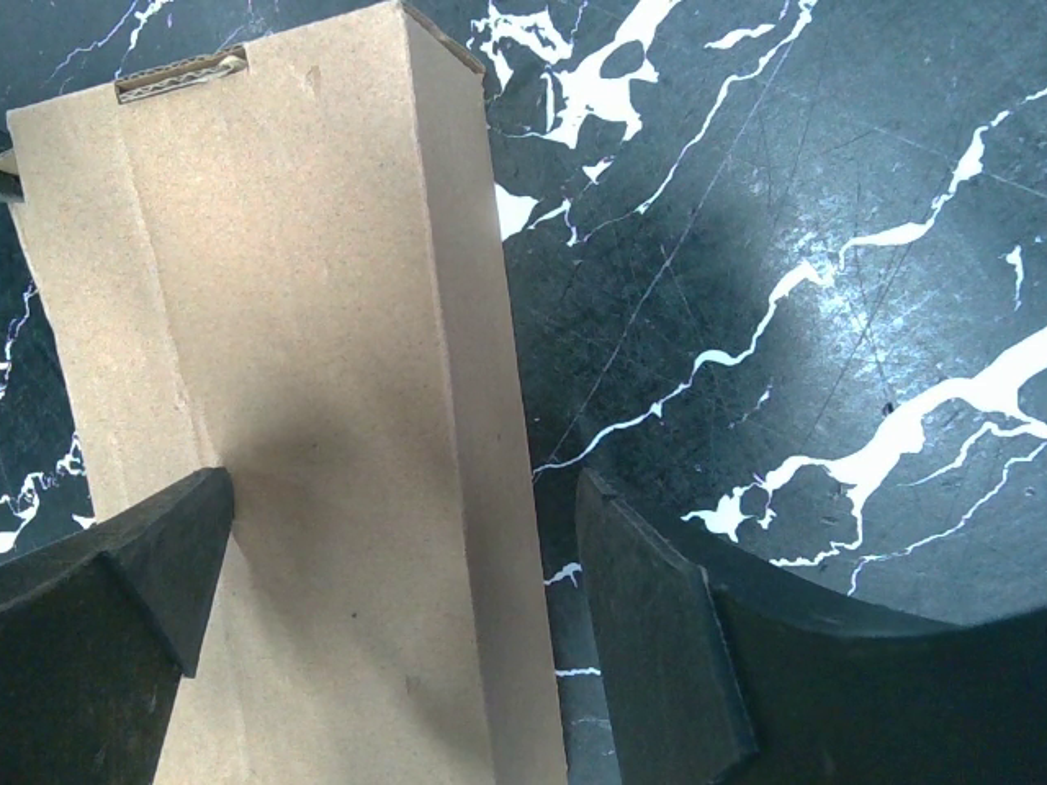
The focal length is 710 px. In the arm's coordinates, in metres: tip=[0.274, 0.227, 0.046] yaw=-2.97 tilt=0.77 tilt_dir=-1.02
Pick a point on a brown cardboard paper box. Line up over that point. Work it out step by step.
Brown cardboard paper box: at (256, 216)
Going straight down, the gripper lands at: (400, 483)
Offset right in the picture ≈ -0.020 m
Offset up in the picture ≈ 0.053 m
Picture right, in the arm's axes = (cos(yaw), sin(yaw)) = (cos(-2.97), sin(-2.97)) = (-0.985, -0.171)
Picture up, in the arm's axes = (-sin(yaw), cos(yaw)) = (0.171, -0.985)
Move = offset right * picture right + offset up * picture up = -0.020 * (-0.985, -0.171) + 0.053 * (0.171, -0.985) = (0.029, -0.049) m
Target = tip + move = (0.274, 0.227) + (0.029, -0.049) = (0.303, 0.178) m
Distance to move = sqrt(0.029^2 + (-0.049)^2) = 0.057 m
Lined up before the move (within 0.02 m)? 0.057 >= 0.02, so no
